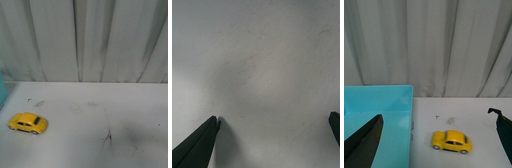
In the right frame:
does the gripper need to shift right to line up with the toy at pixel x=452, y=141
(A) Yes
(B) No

(A) Yes

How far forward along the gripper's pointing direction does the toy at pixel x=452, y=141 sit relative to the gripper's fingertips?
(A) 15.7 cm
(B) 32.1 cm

(A) 15.7 cm

